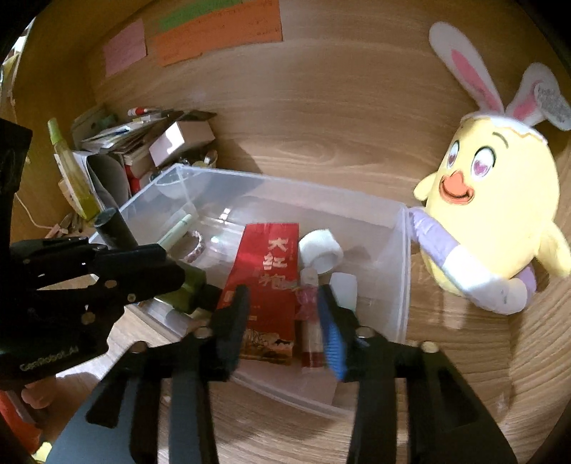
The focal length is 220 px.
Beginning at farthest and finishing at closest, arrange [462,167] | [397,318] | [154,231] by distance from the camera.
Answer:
[154,231], [462,167], [397,318]

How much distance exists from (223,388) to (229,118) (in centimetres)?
32.4

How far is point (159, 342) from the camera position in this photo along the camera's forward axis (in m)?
0.16

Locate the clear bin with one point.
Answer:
(401, 285)

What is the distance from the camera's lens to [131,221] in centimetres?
19.3

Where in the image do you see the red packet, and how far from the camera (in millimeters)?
(266, 271), 178 millimeters

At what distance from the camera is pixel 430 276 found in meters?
0.20

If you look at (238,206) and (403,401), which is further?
(238,206)

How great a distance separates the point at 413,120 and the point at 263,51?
19.7cm

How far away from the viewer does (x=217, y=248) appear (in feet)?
0.80

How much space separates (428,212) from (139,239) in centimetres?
29.7

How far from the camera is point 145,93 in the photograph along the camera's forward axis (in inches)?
10.85

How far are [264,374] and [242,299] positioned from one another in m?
0.08

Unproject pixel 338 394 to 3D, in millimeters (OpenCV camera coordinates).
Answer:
(42, 118, 130)

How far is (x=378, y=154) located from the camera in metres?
0.24

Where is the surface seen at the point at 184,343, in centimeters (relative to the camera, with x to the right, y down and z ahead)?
(-3.6, 3.9, 7.0)

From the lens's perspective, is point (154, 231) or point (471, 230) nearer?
point (471, 230)

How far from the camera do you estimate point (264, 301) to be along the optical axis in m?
0.15

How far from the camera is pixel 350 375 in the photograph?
6.1cm
